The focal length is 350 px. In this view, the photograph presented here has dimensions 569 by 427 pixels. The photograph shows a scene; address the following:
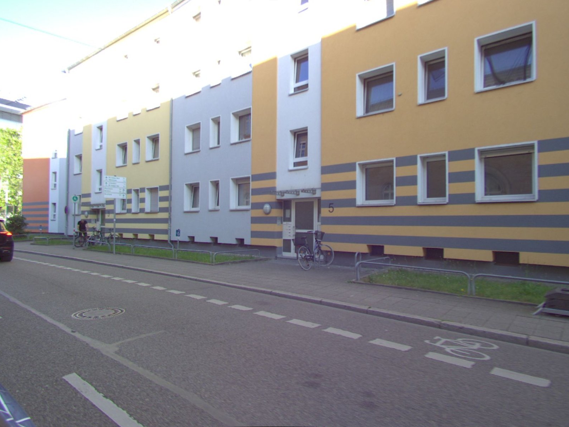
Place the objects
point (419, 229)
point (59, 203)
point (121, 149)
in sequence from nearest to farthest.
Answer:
1. point (419, 229)
2. point (121, 149)
3. point (59, 203)

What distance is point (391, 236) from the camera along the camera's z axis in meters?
10.5

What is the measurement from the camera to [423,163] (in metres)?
10.2

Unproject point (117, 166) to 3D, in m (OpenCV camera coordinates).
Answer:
(-10.18, -2.79, 21.36)

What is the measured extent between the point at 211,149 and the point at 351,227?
7.89m

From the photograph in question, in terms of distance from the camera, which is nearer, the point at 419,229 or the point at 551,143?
the point at 551,143

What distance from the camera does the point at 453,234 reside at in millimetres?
9415

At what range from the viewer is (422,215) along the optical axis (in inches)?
392

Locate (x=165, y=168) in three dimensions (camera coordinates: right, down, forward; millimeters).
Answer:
(-6153, -2272, 18233)

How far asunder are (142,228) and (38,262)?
6397 mm

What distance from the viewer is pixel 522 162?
29.0ft

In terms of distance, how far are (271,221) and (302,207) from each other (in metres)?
1.30

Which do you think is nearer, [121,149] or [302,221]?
[302,221]

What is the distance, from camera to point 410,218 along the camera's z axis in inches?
399

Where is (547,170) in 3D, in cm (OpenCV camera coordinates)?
(597, -94, 821)

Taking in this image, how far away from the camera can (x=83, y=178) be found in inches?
939

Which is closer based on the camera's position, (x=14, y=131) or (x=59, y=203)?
(x=59, y=203)

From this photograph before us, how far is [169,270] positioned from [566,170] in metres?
10.4

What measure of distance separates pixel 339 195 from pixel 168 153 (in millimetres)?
10466

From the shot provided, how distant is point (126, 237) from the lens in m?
20.3

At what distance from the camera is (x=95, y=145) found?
23017 millimetres

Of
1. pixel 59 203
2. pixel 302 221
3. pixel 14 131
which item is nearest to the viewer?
pixel 302 221

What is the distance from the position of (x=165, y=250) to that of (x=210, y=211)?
8.50 ft
